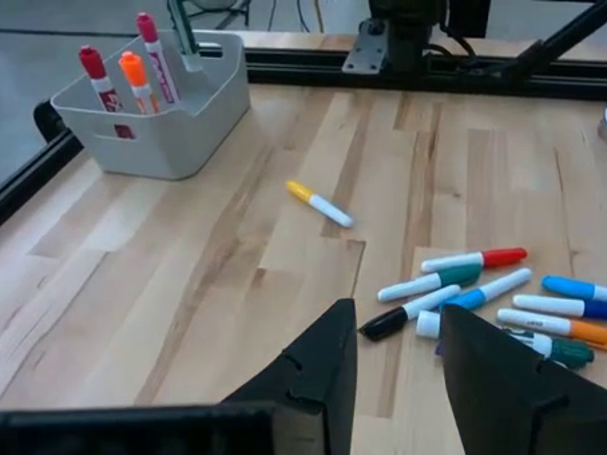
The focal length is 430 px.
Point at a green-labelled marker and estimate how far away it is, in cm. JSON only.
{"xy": [461, 275], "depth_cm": 34.8}
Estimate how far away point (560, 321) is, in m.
0.312
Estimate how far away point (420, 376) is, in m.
0.300
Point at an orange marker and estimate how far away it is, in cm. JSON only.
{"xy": [129, 62], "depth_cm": 39.0}
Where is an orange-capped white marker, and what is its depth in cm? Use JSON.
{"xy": [602, 339], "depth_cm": 30.5}
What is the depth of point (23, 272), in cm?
37.9
